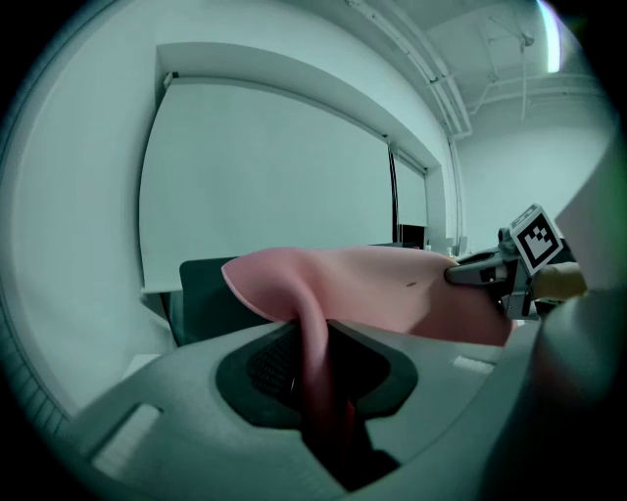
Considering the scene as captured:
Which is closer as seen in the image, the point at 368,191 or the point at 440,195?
the point at 368,191

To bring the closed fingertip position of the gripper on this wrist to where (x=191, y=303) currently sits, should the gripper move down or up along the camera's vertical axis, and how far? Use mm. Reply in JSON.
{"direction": "down", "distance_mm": 77}

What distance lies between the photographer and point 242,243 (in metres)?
0.49

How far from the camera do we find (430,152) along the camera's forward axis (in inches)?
39.16

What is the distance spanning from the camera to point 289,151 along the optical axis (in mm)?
539

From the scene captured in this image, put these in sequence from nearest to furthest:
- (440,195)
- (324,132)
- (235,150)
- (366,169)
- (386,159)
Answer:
(235,150) < (324,132) < (366,169) < (386,159) < (440,195)

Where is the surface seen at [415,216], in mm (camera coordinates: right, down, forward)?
(989, -302, 1230)

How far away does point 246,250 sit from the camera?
497 millimetres

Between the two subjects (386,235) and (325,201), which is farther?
(386,235)

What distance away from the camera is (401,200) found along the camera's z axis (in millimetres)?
1070

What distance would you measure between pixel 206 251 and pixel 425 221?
1883 mm

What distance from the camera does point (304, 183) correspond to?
58.5 cm

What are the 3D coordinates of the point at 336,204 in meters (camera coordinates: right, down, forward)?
(0.115, -0.209, 0.676)

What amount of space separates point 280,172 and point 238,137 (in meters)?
0.21

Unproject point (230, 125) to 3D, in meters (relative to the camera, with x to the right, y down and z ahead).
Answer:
(-0.301, -0.456, 0.414)

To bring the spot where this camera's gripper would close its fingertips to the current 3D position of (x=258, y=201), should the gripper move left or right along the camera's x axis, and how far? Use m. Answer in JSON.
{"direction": "left", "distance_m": 0.202}

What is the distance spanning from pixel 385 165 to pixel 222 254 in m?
1.06

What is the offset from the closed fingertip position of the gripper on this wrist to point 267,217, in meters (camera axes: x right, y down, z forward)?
(-0.170, -0.166, 0.417)

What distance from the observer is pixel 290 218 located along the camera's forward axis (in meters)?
0.57

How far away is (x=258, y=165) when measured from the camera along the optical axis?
0.49 metres

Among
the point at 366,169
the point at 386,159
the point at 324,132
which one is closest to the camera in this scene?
the point at 324,132

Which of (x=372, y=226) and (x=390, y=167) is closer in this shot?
(x=372, y=226)

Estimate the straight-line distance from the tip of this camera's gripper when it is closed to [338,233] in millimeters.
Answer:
610

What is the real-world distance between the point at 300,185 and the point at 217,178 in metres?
0.31

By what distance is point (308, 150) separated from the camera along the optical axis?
578mm

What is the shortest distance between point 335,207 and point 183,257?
638mm

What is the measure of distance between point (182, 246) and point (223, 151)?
1.162ft
